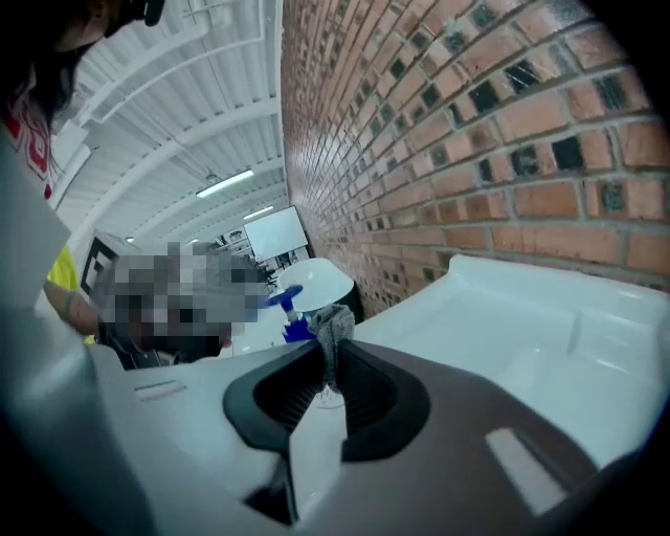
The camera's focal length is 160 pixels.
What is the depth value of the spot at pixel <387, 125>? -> Around 33.3cm.
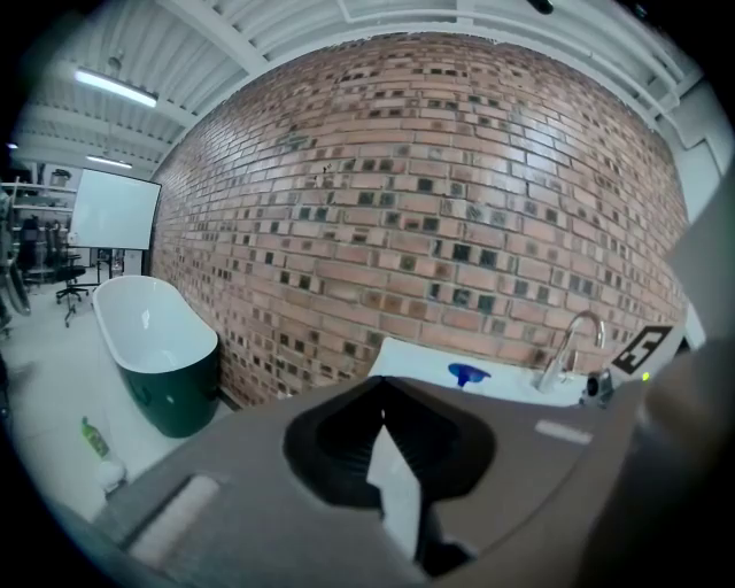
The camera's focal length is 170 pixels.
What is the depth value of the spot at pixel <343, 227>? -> Around 51.4cm.
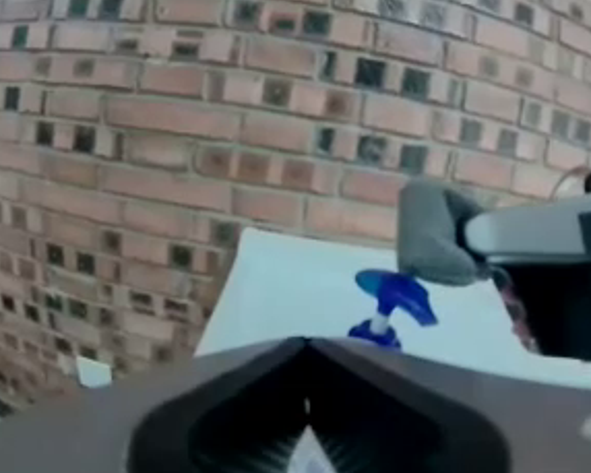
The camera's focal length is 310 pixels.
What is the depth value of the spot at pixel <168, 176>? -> Around 48.4cm.
